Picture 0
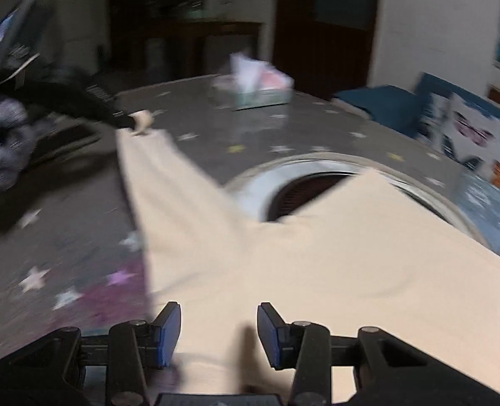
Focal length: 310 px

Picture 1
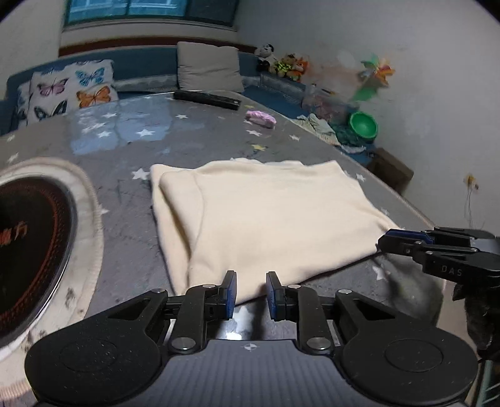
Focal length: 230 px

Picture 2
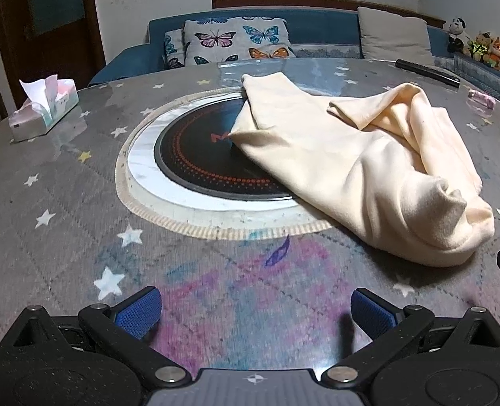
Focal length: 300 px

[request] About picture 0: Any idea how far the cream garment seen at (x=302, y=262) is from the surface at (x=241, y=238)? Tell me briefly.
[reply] Somewhere around 2.2 in.
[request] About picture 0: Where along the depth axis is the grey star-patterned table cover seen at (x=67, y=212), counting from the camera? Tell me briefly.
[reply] Roughly 10.7 in from the viewpoint.
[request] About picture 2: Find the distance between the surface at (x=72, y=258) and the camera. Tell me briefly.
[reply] Roughly 7.7 in from the viewpoint.
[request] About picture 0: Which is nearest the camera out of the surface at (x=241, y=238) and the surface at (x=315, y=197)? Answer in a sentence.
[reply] Pretty sure it's the surface at (x=241, y=238).
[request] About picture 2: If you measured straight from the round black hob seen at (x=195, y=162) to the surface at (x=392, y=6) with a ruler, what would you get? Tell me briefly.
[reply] About 116.5 in.
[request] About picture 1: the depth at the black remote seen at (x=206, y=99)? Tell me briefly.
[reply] Looks like 18.9 in.
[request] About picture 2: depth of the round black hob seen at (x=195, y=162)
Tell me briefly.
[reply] 11.3 in from the camera.
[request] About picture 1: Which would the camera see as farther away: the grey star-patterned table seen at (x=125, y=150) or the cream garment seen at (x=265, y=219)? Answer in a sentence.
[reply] My answer is the grey star-patterned table.
